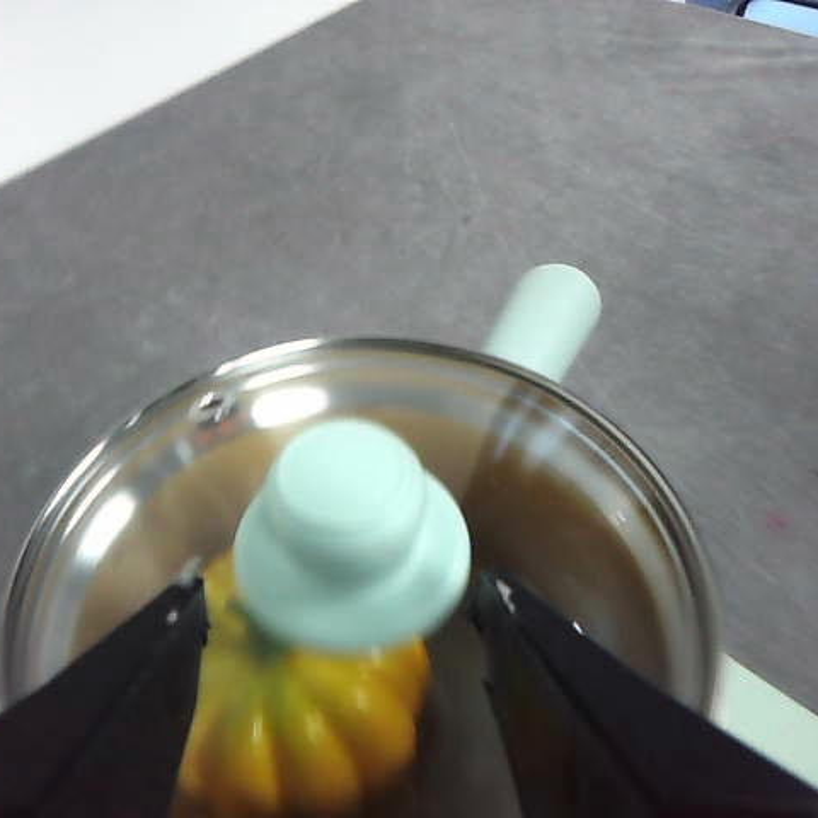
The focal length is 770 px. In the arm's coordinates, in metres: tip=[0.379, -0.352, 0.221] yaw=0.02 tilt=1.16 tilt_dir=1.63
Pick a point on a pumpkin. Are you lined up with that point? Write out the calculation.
Pumpkin: at (299, 731)
Going straight down, the gripper lands at: (353, 624)
Error right in the image ≈ -0.011 m
Error up in the image ≈ -0.015 m
Image right, in the arm's axes = (cos(yaw), sin(yaw)) = (cos(0.02), sin(0.02)) = (1.000, 0.020)
Image up, in the arm's axes = (-sin(yaw), cos(yaw)) = (-0.020, 1.000)
Move = error right · image right + error up · image up = -0.011 · (1.000, 0.020) + (-0.015) · (-0.020, 1.000) = (-0.011, -0.015) m
New position = tip + move = (0.379, -0.352) + (-0.011, -0.015) = (0.368, -0.367) m
Distance to move = √((-0.011)² + (-0.015)²) = 0.019 m
Lined up (within 0.02 m)? 0.019 < 0.02, so yes
